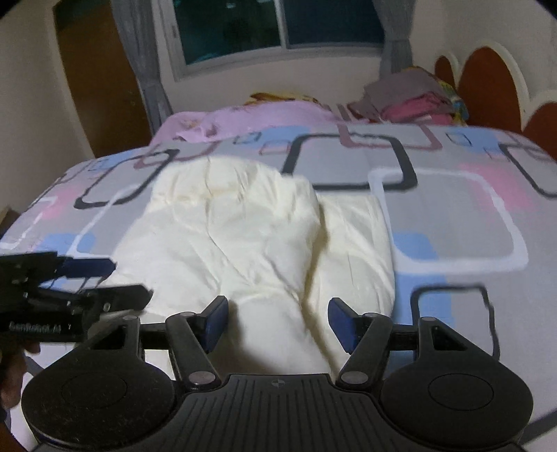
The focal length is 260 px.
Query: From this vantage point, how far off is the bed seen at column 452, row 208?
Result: around 34.9cm
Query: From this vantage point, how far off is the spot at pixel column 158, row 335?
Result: around 8.2cm
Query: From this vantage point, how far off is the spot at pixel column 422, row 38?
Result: around 121.5cm
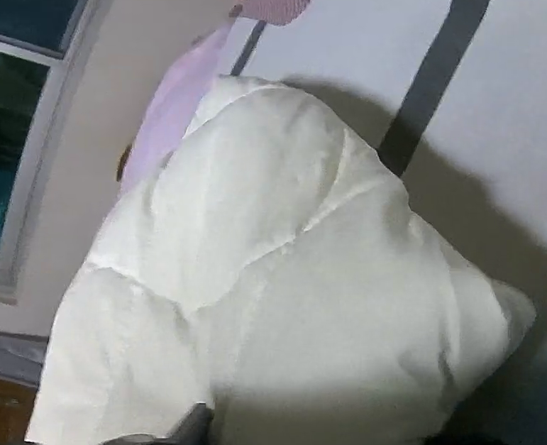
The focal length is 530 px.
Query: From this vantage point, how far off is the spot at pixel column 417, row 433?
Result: around 10.7cm
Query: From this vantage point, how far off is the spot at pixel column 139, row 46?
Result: around 164.2cm
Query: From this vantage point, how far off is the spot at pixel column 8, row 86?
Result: around 159.7cm
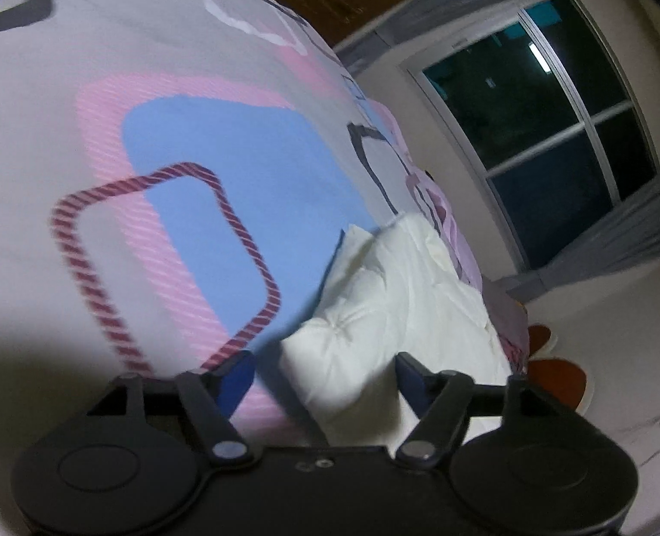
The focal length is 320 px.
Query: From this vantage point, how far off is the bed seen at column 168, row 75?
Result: around 16.0cm
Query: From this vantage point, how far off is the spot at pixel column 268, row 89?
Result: around 26.6cm
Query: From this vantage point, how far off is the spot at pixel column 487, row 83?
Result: around 156.0cm
